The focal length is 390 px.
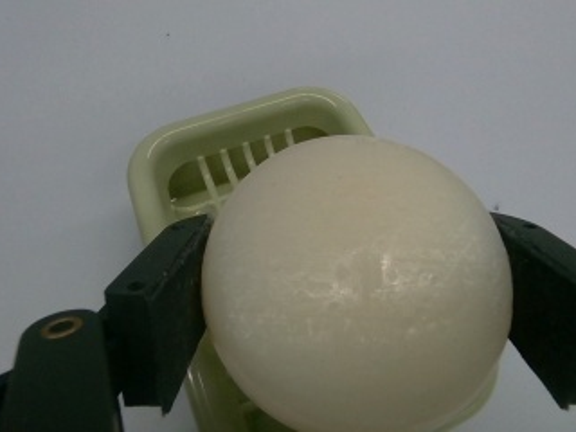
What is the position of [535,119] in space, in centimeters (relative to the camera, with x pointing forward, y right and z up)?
(18.5, 12.2, 4.7)

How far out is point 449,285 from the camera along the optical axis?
6.9 cm

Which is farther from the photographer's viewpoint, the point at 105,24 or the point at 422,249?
the point at 105,24

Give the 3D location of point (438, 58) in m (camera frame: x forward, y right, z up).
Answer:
(0.201, 0.079, 0.083)

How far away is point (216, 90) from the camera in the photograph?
0.186 meters

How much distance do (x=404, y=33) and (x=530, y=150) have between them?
91mm

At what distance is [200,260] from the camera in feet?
0.277

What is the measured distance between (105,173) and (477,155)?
0.163m

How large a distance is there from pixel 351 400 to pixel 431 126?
14.9cm

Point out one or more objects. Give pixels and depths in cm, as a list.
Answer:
- pale green slotted tray [197, 166]: 14.6 cm
- cream-white ball [357, 287]: 6.7 cm

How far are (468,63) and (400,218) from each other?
0.168 meters

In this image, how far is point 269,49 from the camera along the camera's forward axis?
20.0 cm

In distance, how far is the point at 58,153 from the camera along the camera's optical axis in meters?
0.168

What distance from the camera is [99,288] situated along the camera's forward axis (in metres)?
0.143

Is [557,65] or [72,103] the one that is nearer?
[72,103]

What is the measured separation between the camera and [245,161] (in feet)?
0.495

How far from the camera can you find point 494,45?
8.15 inches

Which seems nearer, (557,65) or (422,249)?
(422,249)
